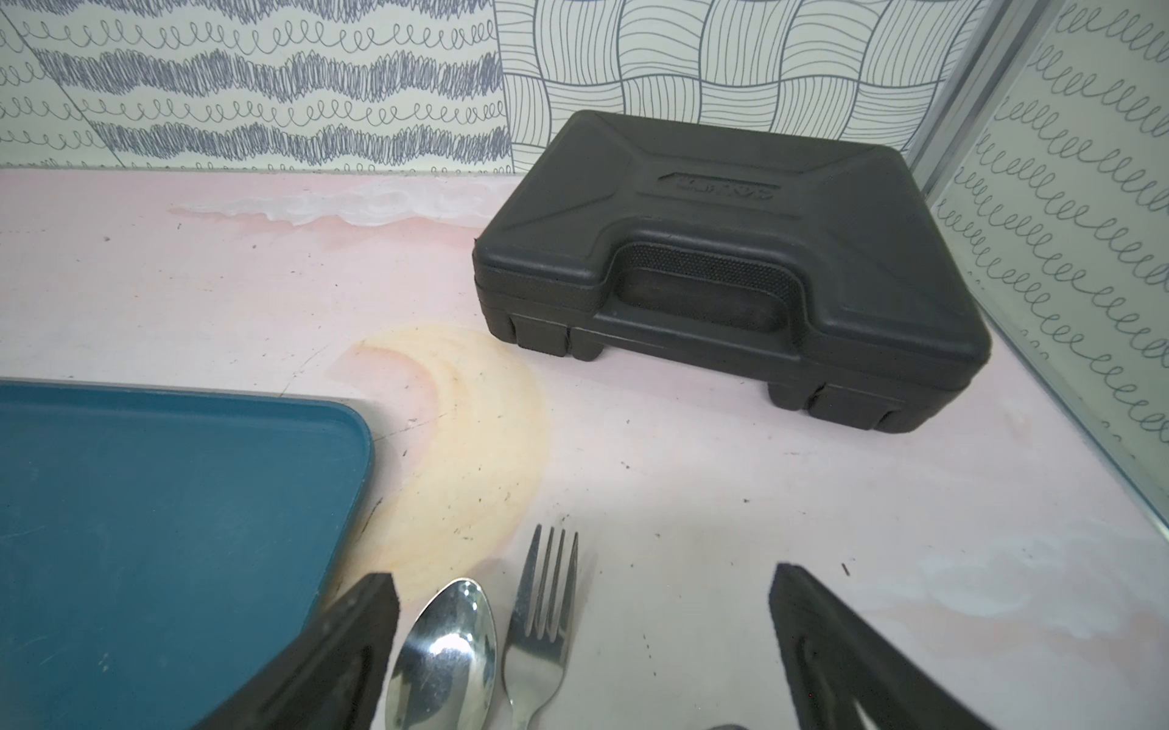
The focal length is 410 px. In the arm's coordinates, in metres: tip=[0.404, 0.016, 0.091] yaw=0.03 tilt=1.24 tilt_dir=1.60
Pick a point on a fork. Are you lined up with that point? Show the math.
Fork: pixel (543, 607)
Where the gripper would land if lowered straight down: (579, 661)
Offset right in the picture: about -0.014 m
Offset up in the picture: about 0.015 m
Picture right, in the arm's axes = (cos(yaw), sin(yaw)) = (cos(0.03), sin(0.03)) = (1.000, 0.030)
Picture up, in the arm's axes = (-sin(yaw), cos(yaw)) = (-0.030, 1.000)
Move = offset right * picture right + offset up * picture up = -0.014 * (1.000, 0.030) + 0.015 * (-0.030, 1.000) = (-0.014, 0.015) m
Goal = tip + move = (0.404, 0.016) + (-0.014, 0.015) = (0.390, 0.031) m
Length of the move = sqrt((-0.014)^2 + 0.015^2) = 0.021 m
Lined up (within 0.02 m)? 0.021 >= 0.02, so no
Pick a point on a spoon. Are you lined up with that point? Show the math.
Spoon: pixel (442, 651)
Where the gripper would land if lowered straight down: (579, 661)
Offset right in the picture: about -0.045 m
Offset up in the picture: about -0.001 m
Picture right, in the arm's axes = (cos(yaw), sin(yaw)) = (cos(0.03), sin(0.03)) = (1.000, 0.030)
Picture up, in the arm's axes = (-sin(yaw), cos(yaw)) = (-0.030, 1.000)
Move = offset right * picture right + offset up * picture up = -0.045 * (1.000, 0.030) + (-0.001) * (-0.030, 1.000) = (-0.045, -0.002) m
Goal = tip + move = (0.404, 0.016) + (-0.045, -0.002) = (0.359, 0.014) m
Length of the move = sqrt((-0.045)^2 + (-0.002)^2) = 0.045 m
Lined up (within 0.02 m)? 0.045 >= 0.02, so no
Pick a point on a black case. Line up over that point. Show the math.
Black case: pixel (729, 253)
Where the gripper would land if lowered straight down: (579, 661)
Offset right in the picture: about 0.076 m
Offset up in the picture: about 0.152 m
Picture right, in the arm's axes = (cos(yaw), sin(yaw)) = (cos(0.03), sin(0.03)) = (1.000, 0.030)
Picture up, in the arm's axes = (-sin(yaw), cos(yaw)) = (-0.030, 1.000)
Move = offset right * picture right + offset up * picture up = 0.076 * (1.000, 0.030) + 0.152 * (-0.030, 1.000) = (0.071, 0.154) m
Goal = tip + move = (0.404, 0.016) + (0.071, 0.154) = (0.475, 0.170) m
Length of the move = sqrt(0.071^2 + 0.154^2) = 0.170 m
Lined up to begin with (within 0.02 m)? 0.170 >= 0.02, so no
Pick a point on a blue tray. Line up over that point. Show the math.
Blue tray: pixel (189, 507)
Where the gripper would land if lowered straight down: (579, 661)
Offset right in the picture: about -0.174 m
Offset up in the picture: about 0.051 m
Picture right, in the arm's axes = (cos(yaw), sin(yaw)) = (cos(0.03), sin(0.03)) = (1.000, 0.030)
Picture up, in the arm's axes = (-sin(yaw), cos(yaw)) = (-0.030, 1.000)
Move = offset right * picture right + offset up * picture up = -0.174 * (1.000, 0.030) + 0.051 * (-0.030, 1.000) = (-0.176, 0.046) m
Goal = tip + move = (0.404, 0.016) + (-0.176, 0.046) = (0.228, 0.062) m
Length of the move = sqrt((-0.176)^2 + 0.046^2) = 0.182 m
Lined up to begin with (within 0.02 m)? 0.182 >= 0.02, so no
